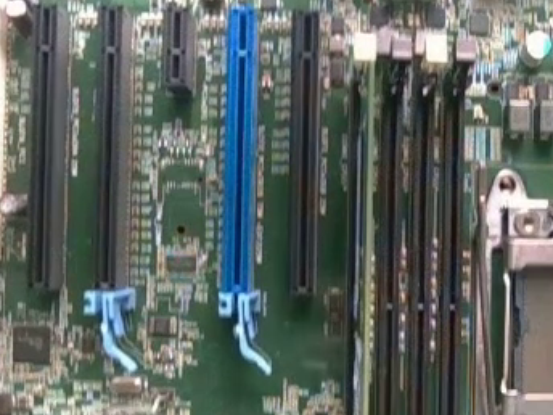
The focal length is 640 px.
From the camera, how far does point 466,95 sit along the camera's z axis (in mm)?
209

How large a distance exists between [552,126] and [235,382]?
13.4cm

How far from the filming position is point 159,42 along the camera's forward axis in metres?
0.217

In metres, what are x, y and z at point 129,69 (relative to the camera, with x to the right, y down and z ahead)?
(-0.047, -0.045, 0.215)

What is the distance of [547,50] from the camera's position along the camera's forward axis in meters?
0.202

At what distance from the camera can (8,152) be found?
8.56 inches

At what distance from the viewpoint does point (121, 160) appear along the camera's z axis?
0.694 ft

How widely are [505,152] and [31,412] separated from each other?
179 mm

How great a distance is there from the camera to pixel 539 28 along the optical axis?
8.23 inches

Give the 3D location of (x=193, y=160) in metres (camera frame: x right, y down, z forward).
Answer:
(-0.027, -0.015, 0.214)

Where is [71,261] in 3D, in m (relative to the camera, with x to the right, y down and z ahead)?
(-0.067, 0.018, 0.215)

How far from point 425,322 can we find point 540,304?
0.128 feet

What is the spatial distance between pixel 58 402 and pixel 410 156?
0.141 m

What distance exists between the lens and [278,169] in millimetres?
212

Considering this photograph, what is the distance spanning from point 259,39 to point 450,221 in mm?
88

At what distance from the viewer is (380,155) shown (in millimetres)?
209

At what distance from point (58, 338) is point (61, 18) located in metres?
0.103

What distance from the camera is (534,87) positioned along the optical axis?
20.7 centimetres
